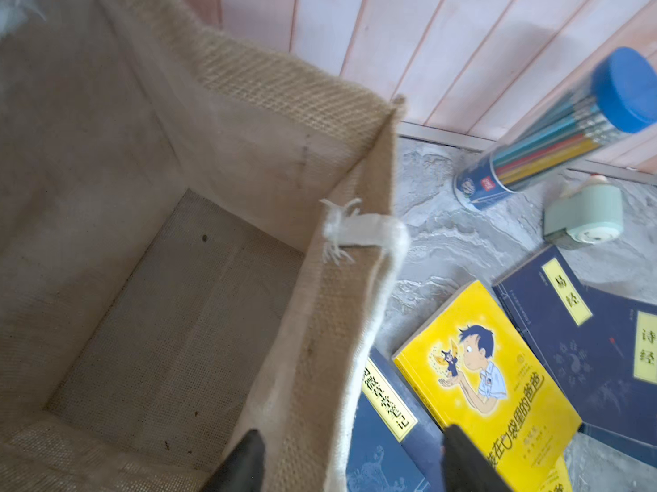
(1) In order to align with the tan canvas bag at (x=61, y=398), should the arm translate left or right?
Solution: left
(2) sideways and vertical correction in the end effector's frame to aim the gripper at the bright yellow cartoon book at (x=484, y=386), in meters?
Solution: right: 0.155 meters and down: 0.189 meters
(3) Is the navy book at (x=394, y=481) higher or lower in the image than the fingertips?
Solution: lower
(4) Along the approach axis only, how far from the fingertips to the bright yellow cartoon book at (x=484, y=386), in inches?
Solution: about 7.7 inches
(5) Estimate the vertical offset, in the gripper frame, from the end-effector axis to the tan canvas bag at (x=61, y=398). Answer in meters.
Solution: down: 0.111 meters
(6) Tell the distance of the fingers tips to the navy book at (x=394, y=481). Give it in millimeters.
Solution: about 264 millimeters
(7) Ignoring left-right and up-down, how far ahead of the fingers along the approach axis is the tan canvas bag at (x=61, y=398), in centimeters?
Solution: about 11.2 centimeters
